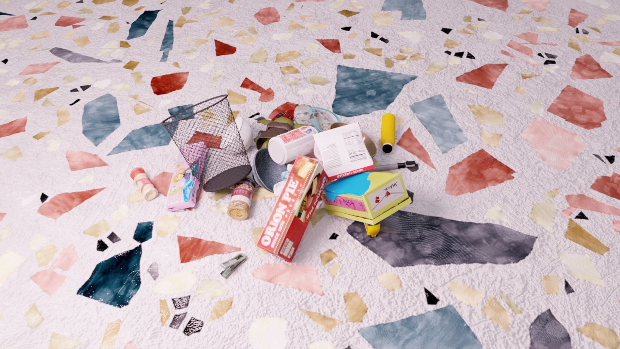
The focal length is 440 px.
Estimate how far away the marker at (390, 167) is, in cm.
126.5
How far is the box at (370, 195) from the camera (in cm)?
109.0
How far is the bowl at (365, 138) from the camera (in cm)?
125.8
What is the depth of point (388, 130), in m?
1.319
